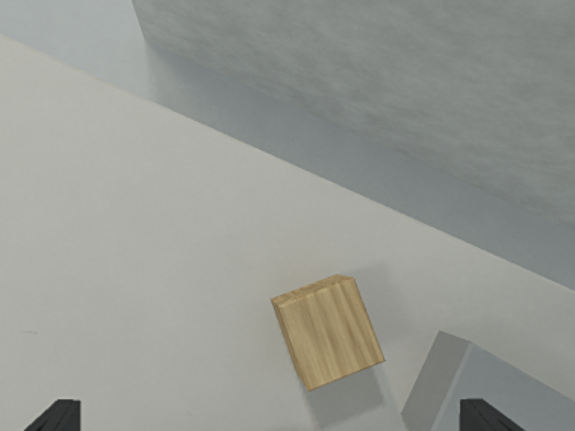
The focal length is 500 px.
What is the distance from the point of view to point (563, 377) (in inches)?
11.13

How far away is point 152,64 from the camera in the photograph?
3.857 feet

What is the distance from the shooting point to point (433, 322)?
0.27 m

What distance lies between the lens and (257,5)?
805mm

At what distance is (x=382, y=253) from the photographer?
273 millimetres

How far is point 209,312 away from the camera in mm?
257

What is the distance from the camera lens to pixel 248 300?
260 millimetres

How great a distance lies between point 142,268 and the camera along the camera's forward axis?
0.25m
